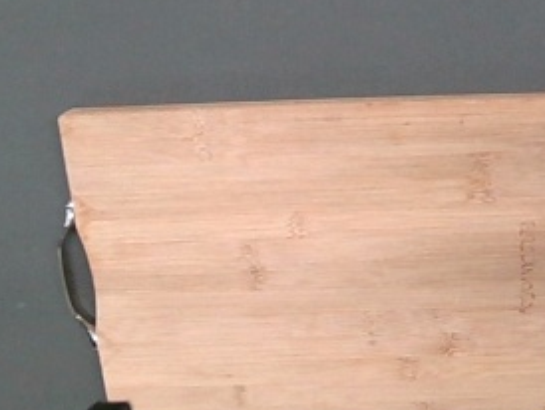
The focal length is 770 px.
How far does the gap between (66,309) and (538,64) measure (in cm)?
37.2

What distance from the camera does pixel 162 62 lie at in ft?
1.687

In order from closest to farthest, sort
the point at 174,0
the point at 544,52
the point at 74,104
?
the point at 544,52, the point at 174,0, the point at 74,104

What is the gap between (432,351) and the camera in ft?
1.778

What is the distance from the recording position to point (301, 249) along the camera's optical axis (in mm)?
530

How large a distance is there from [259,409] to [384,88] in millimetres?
252

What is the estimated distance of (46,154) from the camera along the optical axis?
55.0 centimetres

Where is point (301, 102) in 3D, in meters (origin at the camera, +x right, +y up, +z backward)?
(0.019, 0.066, -0.499)

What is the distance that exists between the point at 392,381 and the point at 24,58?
331mm

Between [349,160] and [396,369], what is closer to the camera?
[349,160]

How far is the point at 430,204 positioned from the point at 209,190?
146mm

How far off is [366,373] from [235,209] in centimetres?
15.1

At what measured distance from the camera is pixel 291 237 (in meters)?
0.528

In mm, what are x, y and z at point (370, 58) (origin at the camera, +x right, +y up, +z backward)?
(63, 94, -490)

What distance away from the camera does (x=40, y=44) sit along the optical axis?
0.524 m

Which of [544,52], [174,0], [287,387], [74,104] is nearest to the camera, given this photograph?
[544,52]

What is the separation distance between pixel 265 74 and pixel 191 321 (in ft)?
0.598

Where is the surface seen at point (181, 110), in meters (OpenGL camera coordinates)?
(-0.057, 0.061, -0.511)

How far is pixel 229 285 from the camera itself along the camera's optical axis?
54.9 cm

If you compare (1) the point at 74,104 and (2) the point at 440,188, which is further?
(1) the point at 74,104

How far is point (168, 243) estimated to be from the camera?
545 mm

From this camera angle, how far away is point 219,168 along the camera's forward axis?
519mm

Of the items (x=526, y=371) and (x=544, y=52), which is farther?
(x=526, y=371)
